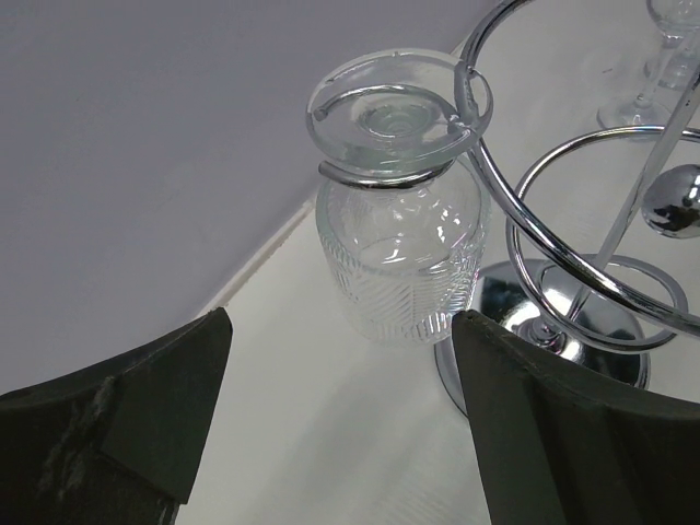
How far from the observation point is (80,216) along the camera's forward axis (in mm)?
260

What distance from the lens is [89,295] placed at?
28.9 centimetres

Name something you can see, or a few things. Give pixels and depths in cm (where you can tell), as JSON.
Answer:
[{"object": "wine glass", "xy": [399, 263]}, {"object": "looped hook", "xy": [382, 176], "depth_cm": 11.6}]

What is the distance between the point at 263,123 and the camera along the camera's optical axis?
0.352m

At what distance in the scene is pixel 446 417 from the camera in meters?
0.304

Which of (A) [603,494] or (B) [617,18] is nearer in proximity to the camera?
(A) [603,494]

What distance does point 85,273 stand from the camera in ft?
0.920

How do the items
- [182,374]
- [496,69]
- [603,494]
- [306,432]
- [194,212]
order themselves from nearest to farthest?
[603,494] → [182,374] → [306,432] → [194,212] → [496,69]

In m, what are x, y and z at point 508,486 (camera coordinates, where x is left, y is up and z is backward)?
(-0.037, -0.052, -0.102)

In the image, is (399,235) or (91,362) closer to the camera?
(399,235)

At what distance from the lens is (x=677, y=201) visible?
7.8 cm

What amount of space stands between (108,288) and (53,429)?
0.884 ft

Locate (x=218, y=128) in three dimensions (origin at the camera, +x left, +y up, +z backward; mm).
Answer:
(100, 104, -318)

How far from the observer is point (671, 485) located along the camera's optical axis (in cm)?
5.5

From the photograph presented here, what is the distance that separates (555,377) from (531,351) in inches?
0.65

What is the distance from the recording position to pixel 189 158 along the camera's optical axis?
0.309m

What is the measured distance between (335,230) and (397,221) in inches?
0.88

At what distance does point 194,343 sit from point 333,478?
0.214m
